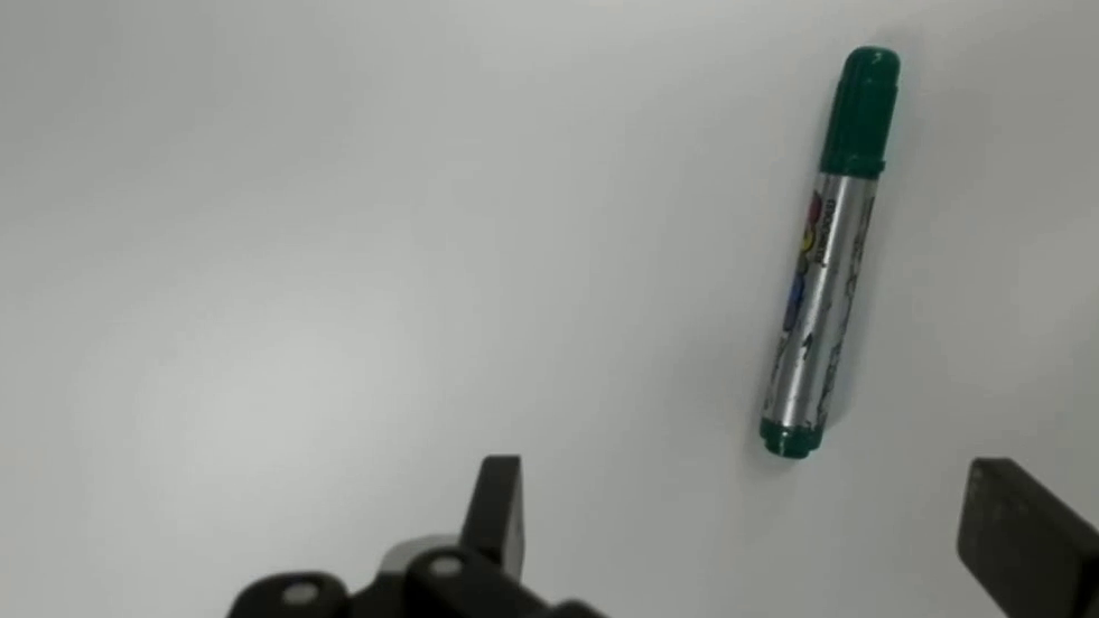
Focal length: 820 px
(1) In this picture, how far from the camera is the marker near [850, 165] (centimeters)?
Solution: 23.0
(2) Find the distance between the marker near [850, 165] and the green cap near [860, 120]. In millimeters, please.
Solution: 12
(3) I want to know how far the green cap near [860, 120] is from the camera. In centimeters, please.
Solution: 22.7
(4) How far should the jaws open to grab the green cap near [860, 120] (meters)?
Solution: 0.016
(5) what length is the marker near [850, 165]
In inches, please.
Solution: 4.7
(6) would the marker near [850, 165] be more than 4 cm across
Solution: No
